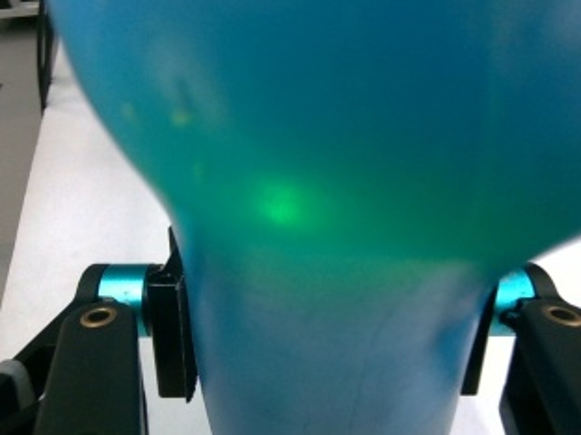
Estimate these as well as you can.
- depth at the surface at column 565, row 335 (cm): 6.7
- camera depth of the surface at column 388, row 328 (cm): 6.3
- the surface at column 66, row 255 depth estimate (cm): 24.4
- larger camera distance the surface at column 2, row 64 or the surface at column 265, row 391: surface at column 2, row 64
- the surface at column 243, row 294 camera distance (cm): 6.2
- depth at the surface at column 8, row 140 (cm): 126.3
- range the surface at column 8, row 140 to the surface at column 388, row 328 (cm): 155.2
